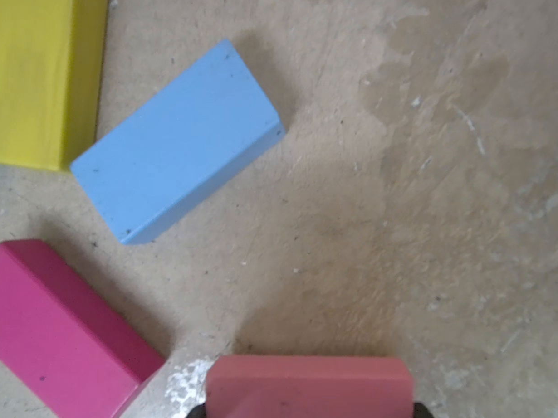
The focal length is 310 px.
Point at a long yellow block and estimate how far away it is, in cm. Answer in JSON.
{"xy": [45, 15], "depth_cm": 9.4}
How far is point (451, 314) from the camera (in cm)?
10.6
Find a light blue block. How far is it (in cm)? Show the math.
Position in the image: (205, 127)
Endpoints: (98, 210), (258, 84)
Apparent span = sqrt((258 - 98)**2 + (210 - 84)**2) = 204 px
Real span ~ 6.1 cm
Depth = focal length * real span / apparent span = 310 * 6.1 / 204 = 9.3 cm
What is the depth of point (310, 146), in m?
0.105
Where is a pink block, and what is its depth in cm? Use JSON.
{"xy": [27, 304], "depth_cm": 9.6}
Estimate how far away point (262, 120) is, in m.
0.091
